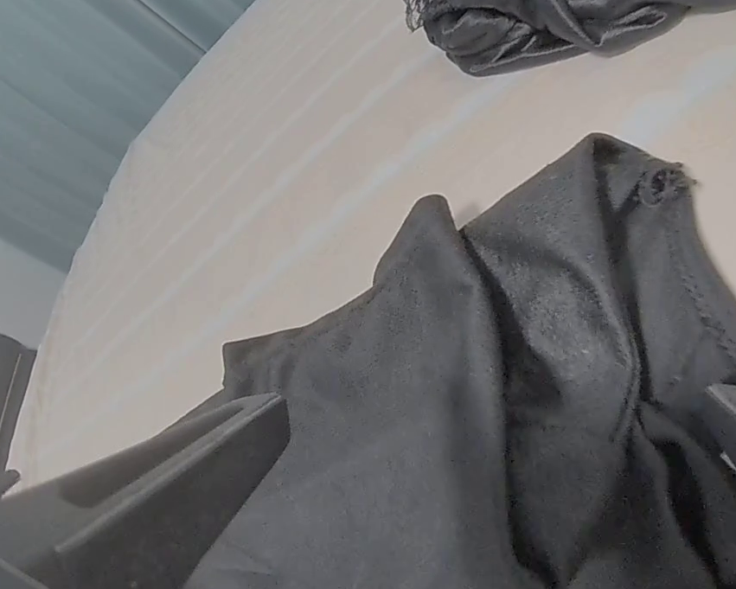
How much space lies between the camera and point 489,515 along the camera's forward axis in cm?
12.0

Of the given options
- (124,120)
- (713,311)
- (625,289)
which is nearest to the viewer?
(713,311)

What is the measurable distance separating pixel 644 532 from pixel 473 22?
21.0cm

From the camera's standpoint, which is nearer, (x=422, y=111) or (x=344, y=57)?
(x=422, y=111)

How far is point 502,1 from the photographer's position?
0.162 meters

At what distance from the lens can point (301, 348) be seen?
0.211 meters

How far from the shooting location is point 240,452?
0.087 m

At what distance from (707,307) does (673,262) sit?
0.053 feet

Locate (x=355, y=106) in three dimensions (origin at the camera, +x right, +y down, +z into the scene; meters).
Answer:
(-0.012, -0.124, 0.286)

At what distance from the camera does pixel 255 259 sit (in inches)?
11.93

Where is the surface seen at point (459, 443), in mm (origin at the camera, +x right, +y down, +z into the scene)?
(26, 45, 134)

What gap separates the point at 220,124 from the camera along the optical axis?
562 millimetres

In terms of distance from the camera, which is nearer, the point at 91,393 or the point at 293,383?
the point at 293,383

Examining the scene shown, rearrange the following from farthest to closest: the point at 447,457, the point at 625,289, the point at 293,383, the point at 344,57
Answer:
the point at 344,57 → the point at 293,383 → the point at 447,457 → the point at 625,289

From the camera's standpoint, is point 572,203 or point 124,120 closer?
point 572,203

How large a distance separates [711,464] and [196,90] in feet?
3.407

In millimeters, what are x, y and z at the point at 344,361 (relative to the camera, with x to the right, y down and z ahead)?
(-10, 27, 187)

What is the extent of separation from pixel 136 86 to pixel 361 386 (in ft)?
5.797

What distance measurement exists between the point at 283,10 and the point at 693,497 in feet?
2.620

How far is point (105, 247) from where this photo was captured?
84.0cm

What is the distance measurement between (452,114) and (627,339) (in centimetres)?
14.4

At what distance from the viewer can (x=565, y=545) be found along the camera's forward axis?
0.103 m

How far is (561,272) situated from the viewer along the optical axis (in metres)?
0.126
